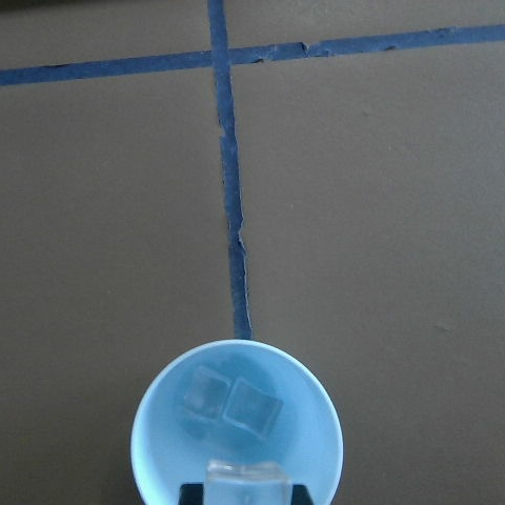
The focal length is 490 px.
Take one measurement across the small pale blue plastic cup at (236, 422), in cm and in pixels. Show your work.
Actual size ~ 7.6 cm
Endpoints: (134, 422), (338, 422)
Size in the image = 338 - 134 = 204 px
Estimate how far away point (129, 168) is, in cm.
27.6
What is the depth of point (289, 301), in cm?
26.5
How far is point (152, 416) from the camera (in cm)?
20.1
